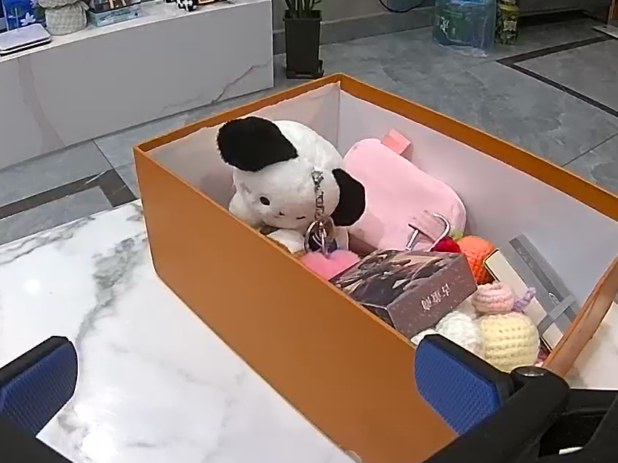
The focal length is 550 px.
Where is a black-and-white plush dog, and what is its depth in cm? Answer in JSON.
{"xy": [281, 162], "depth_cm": 34.1}
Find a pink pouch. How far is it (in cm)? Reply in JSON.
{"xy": [398, 191], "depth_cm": 41.9}
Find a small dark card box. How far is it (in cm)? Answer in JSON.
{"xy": [401, 286], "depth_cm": 26.6}
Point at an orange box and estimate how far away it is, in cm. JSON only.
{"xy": [320, 349], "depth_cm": 27.5}
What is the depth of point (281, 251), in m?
0.27
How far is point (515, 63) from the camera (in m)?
1.95
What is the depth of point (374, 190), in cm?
43.0
